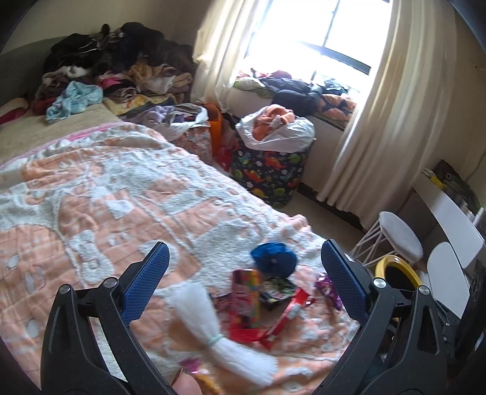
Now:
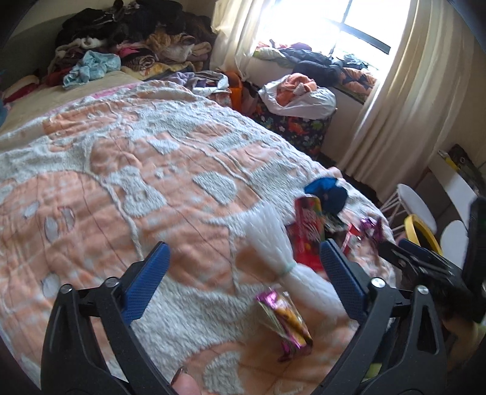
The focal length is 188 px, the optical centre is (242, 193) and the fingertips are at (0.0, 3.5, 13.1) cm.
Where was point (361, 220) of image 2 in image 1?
[319, 278]
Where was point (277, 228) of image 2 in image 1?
[202, 306]
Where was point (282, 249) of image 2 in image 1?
[206, 325]
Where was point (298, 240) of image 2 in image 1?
[231, 312]
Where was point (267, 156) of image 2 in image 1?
[216, 218]
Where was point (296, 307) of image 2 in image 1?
[219, 374]
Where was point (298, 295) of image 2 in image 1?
[222, 364]
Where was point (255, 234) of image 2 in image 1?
[181, 311]
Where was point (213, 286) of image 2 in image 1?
[149, 348]
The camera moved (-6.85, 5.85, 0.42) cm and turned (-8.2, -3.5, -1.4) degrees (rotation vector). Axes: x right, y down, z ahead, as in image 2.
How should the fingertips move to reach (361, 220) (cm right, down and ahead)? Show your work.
In image 1: (319, 278)
Lens distortion: too large to triangulate
Estimated depth: about 28.3 cm
Right of the camera: about 21.3 cm
Down from the camera: about 4.8 cm
From the fingertips = (right, down, depth) - fingertips = (21.3, 4.8, 28.3) - (0.0, 3.5, 13.1) = (21.3, 1.3, 15.2) cm
Between the fingers? no
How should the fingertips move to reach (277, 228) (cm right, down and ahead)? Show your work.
In image 1: (202, 306)
Lens distortion: too large to triangulate
Estimated depth: about 18.1 cm
Right of the camera = (x - centre x) * depth / focal length = (277 - 242) * 18.1 / 188 = 3.4 cm
Down from the camera = (y - centre y) * depth / focal length = (228 - 193) * 18.1 / 188 = 3.4 cm
From the fingertips = (right, down, depth) - fingertips = (3.4, 3.4, 18.1) - (0.0, 3.5, 13.1) = (3.4, -0.1, 5.0) cm
Between the fingers? no
